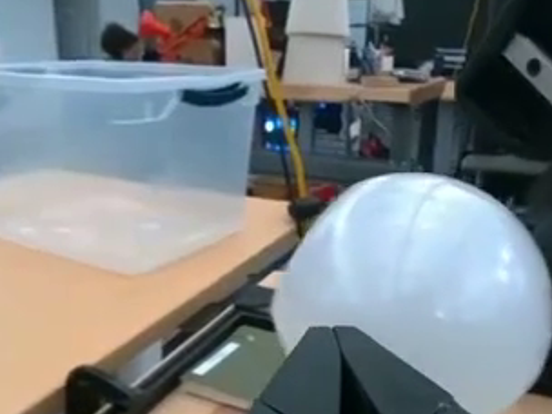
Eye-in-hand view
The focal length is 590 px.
What is the distance between the camera and point (28, 133)? Tell me briefly. 81.7 centimeters, roughly.
What is the distance between the camera and point (164, 207)? Tell me briefly. 82.2 centimeters, roughly.
What is the distance between the camera and point (295, 226)? Tell me briefly. 103.0 centimeters, roughly.
What is the distance between the camera and point (258, 327)? Tell me briefly. 66.4 centimeters, roughly.
